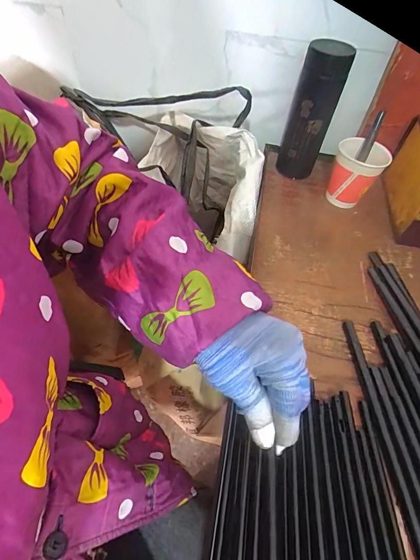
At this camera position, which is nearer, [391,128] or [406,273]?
[406,273]

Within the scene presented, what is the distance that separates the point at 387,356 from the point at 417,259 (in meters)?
0.188

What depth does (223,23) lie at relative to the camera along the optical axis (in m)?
0.437

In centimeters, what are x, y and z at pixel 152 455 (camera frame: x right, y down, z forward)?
(-7.0, 21.6, 37.9)

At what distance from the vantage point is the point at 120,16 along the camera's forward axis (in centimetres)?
47.6

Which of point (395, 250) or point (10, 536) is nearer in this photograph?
point (10, 536)

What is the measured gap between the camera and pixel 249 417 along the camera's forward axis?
0.211 m

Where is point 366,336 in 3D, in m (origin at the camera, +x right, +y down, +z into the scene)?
(0.186, 0.067, 0.366)

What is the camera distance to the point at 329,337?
362 mm

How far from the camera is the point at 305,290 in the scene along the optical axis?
39.9 cm

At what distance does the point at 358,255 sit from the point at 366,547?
330 millimetres

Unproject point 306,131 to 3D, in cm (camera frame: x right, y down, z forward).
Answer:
(15.2, -23.4, 48.7)

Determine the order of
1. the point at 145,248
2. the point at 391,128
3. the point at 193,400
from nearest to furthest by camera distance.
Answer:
the point at 145,248
the point at 391,128
the point at 193,400

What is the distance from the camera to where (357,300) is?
396 mm

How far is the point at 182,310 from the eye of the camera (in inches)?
8.55

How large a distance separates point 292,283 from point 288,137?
28.8cm

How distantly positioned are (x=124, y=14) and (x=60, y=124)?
14.45 inches

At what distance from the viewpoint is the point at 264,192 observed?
52.7cm

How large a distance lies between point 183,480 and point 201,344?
0.946ft

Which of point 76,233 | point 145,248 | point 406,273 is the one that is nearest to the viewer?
point 145,248

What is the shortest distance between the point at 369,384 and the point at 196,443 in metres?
0.642

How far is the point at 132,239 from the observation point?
24.9cm

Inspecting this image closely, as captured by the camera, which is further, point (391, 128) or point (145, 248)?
point (391, 128)
